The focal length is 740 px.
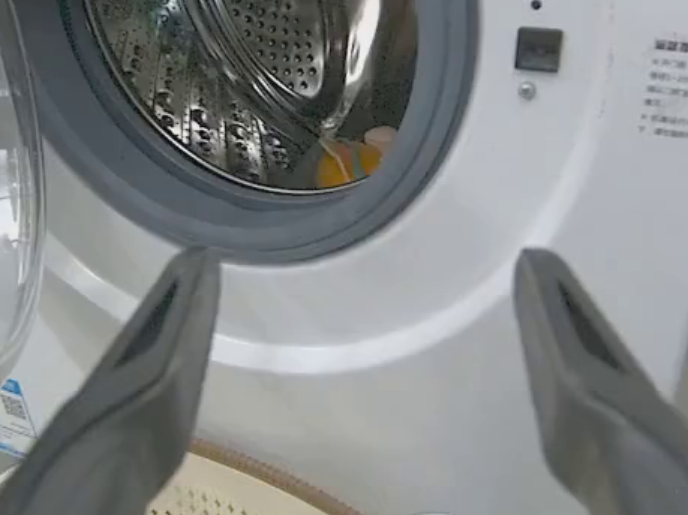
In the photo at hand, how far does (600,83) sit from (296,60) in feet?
1.812

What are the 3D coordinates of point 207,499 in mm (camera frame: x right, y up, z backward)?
(-111, -197, -607)

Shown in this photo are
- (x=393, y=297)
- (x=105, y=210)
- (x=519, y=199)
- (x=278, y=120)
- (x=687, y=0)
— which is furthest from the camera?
(x=278, y=120)

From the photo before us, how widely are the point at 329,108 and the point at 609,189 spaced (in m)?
0.544

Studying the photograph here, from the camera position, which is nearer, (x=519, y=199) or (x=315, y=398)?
(x=519, y=199)

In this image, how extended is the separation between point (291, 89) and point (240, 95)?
0.062m

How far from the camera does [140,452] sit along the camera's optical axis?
3.26 inches

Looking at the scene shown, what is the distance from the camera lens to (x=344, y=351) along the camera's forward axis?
0.512 metres

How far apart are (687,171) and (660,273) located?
0.191 ft

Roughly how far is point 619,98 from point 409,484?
0.318 m

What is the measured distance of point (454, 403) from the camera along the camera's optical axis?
0.481 meters

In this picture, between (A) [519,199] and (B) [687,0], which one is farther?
(A) [519,199]

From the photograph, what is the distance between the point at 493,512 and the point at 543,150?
0.268 meters

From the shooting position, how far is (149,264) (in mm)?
554

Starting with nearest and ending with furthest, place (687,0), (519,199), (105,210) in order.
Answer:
(687,0) < (519,199) < (105,210)

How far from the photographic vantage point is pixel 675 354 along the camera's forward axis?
0.398m

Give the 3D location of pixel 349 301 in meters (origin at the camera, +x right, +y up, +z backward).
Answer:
(0.004, -0.029, -0.495)

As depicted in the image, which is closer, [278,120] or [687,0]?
[687,0]

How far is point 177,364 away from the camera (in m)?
0.091

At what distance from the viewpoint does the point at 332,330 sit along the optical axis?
1.680 ft

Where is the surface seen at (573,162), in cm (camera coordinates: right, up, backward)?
(12.1, 5.0, -38.3)

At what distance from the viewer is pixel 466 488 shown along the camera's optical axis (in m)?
0.517

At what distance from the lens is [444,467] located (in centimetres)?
51.4
